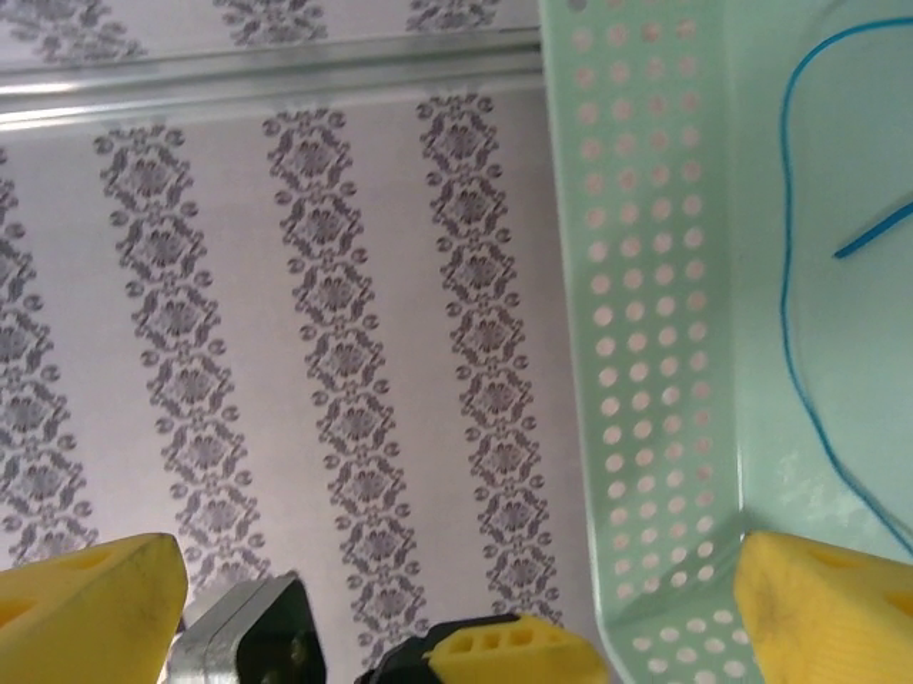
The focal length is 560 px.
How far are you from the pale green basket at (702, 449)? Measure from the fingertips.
Around 223 mm.
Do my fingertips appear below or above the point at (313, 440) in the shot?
Below.
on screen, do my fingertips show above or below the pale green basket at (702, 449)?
Below.
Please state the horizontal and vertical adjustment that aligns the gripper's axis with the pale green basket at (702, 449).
123 mm right; 95 mm down.
